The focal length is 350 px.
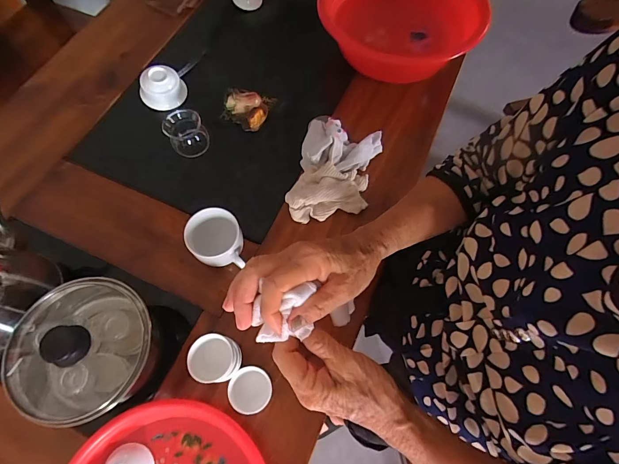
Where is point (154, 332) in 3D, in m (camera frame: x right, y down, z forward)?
(-0.216, 0.141, 0.486)

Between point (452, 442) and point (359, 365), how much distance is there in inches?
3.92

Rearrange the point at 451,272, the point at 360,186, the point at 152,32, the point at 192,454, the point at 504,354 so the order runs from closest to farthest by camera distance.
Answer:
the point at 504,354 < the point at 451,272 < the point at 192,454 < the point at 360,186 < the point at 152,32

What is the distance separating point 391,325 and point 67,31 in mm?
1478

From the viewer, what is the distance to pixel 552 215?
0.243m

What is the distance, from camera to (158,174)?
0.596 meters

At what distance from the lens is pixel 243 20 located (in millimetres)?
772

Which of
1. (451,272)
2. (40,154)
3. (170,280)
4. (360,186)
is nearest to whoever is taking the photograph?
(451,272)

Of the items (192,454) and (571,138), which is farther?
(192,454)

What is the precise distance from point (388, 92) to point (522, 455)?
59.0 cm

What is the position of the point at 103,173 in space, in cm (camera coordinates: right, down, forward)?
(-35.2, -9.9, 59.1)

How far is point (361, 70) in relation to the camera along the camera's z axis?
661 mm

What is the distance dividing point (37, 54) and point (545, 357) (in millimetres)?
1618

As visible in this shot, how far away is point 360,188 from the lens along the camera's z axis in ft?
1.890

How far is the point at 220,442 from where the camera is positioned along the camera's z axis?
437 millimetres

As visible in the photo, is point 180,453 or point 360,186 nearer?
point 180,453

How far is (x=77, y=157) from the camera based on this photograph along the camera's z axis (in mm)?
605

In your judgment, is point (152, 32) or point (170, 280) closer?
point (170, 280)

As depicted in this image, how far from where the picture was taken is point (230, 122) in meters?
0.642

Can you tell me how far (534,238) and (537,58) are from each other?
1827 millimetres

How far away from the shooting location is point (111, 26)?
70.9cm

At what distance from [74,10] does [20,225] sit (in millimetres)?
1023

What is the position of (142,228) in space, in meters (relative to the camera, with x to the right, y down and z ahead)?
(-0.270, -0.006, 0.559)
